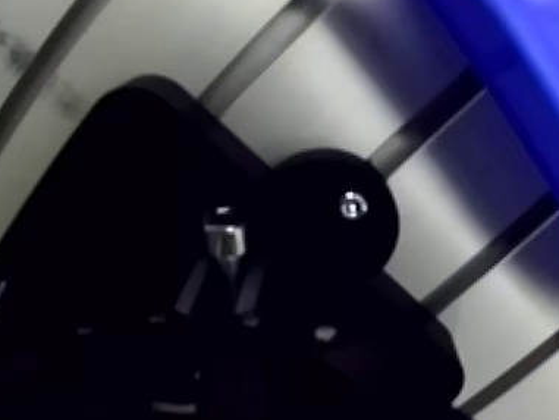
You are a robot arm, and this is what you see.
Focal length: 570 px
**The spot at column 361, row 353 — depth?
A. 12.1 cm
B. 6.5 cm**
A.

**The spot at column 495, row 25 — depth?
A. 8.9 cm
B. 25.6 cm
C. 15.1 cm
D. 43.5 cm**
A.

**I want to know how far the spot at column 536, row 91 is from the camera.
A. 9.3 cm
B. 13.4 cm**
A.

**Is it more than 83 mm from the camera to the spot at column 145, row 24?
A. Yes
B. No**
A.

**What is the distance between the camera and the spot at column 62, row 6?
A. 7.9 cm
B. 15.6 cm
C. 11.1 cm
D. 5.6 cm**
B.

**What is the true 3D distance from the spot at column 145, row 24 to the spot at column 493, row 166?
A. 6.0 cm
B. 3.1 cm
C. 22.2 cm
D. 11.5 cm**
D.

